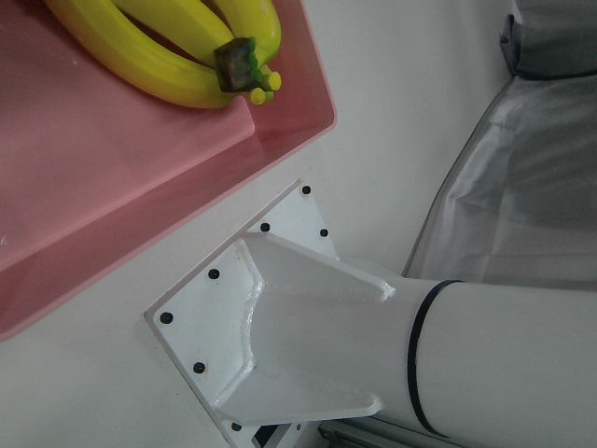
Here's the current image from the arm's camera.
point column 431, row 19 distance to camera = 825 millimetres
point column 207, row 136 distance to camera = 420 millimetres
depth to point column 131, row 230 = 290 millimetres
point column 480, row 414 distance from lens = 281 millimetres
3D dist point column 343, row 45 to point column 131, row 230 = 437 millimetres
